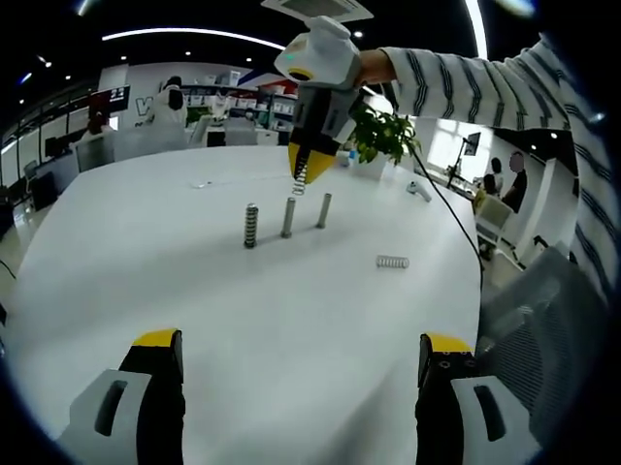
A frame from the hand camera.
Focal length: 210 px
Ranking pixel <179, 320> and pixel <274, 387> by depth, the farther comes out as pixel <179, 320>.
From pixel <179, 320> to pixel <168, 344> it is 0.098 m.
Looking at pixel <456, 127> and pixel <180, 187>, the one further back is pixel <456, 127>.
The estimated depth of pixel <168, 344> from the camera is 0.071 m.
